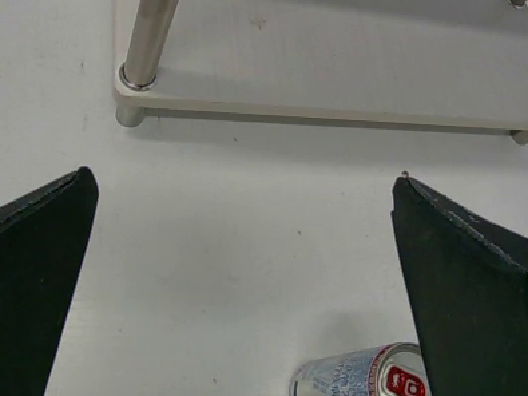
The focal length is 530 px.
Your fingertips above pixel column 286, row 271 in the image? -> yes
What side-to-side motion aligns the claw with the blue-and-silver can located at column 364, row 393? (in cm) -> 6.7 cm right
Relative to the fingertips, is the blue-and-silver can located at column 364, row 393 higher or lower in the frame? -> lower
